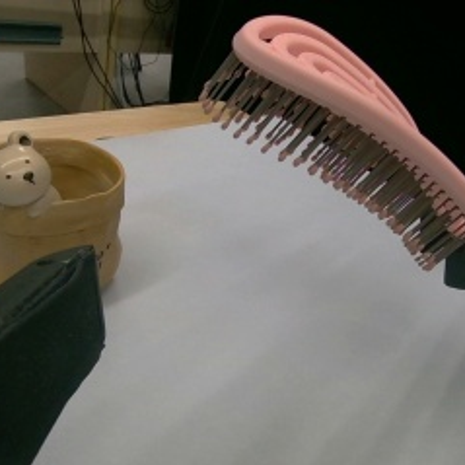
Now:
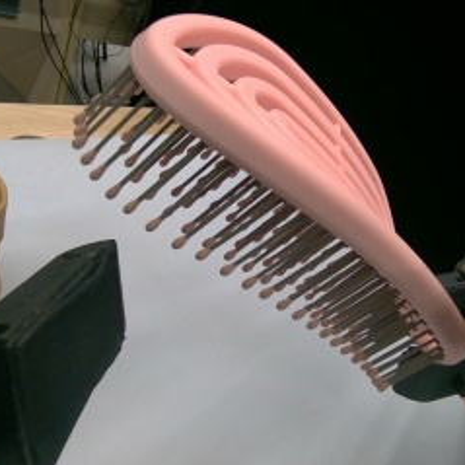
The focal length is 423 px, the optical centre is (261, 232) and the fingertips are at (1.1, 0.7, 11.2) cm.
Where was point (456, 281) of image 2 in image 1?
out of view
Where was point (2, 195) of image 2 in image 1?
[120, 171]
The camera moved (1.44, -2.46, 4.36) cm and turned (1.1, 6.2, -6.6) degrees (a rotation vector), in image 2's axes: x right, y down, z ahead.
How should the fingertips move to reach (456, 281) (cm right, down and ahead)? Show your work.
Same point in image 1: out of view, so can't triangulate
Depth by eye ≈ 17.2 cm
Right of the camera = (x − centre x) × depth / focal length = (456 − 261) × 17.2 / 423 = 7.9 cm
Down from the camera = (y − centre y) × depth / focal length = (281 − 232) × 17.2 / 423 = 2.0 cm
From the fingertips = (right, down, depth) − fingertips = (7.9, 2.0, 17.2) − (1.1, 0.7, 11.2) = (6.8, 1.3, 6.0) cm
Is that point where the fingertips would close? no
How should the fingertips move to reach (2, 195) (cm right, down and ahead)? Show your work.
Same point in image 1: (120, 171)
Lens distortion: small
Without the rotation = (120, 171) rotated by (-1.1, -6.2, 6.6) degrees = (76, 158)
Disparity in x = 76 − 2 = 74 px
Pixels from centre = 76 − 261 = -185 px
Depth = (focal length × move right − pixels from centre × move ahead) / disparity = (423 × 1.44 − (-185) × 4.36) / 74 = (609.12 − (-806.6)) / 74 = 1415.72 / 74 = 19.1 cm
Right of the camera = (x − centre x) × depth / focal length = (2 − 261) × 19.1 / 423 = -11.7 cm
Down from the camera = (y − centre y) × depth / focal length = (195 − 232) × 19.1 / 423 = -1.7 cm
From the fingertips = (right, down, depth) − fingertips = (-11.7, -1.7, 19.1) − (1.1, 0.7, 11.2) = (-12.8, -2.4, 7.9) cm
Is that point where the fingertips would close? no
